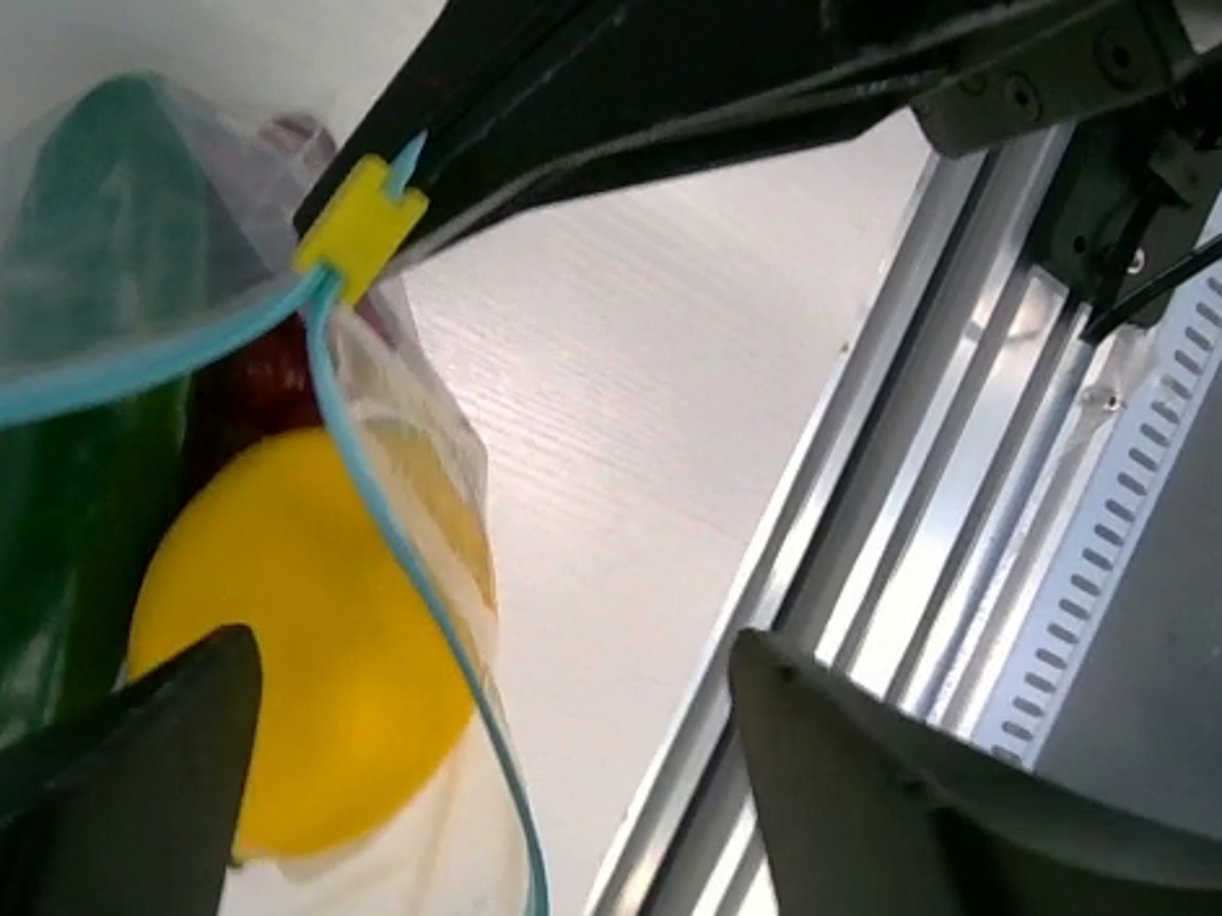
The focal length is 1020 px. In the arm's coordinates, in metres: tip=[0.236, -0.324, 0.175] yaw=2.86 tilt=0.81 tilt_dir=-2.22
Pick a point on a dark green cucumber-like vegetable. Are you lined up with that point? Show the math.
Dark green cucumber-like vegetable: pixel (58, 509)
Where the gripper would land, going straight down: (314, 524)
Error right in the picture ≈ -0.064 m
Error up in the picture ≈ 0.016 m
Picture right, in the arm's axes = (cos(yaw), sin(yaw)) = (cos(2.86), sin(2.86)) = (-0.961, 0.278)
Picture up, in the arm's axes = (-sin(yaw), cos(yaw)) = (-0.278, -0.961)
Move = error right × picture right + error up × picture up = -0.064 × (-0.961, 0.278) + 0.016 × (-0.278, -0.961) = (0.057, -0.033) m
New position = tip + move = (0.236, -0.324) + (0.057, -0.033) = (0.293, -0.357) m
Distance to move = √(0.057² + (-0.033)²) = 0.066 m
Lined up (within 0.02 m)? 0.066 ≥ 0.02, so no
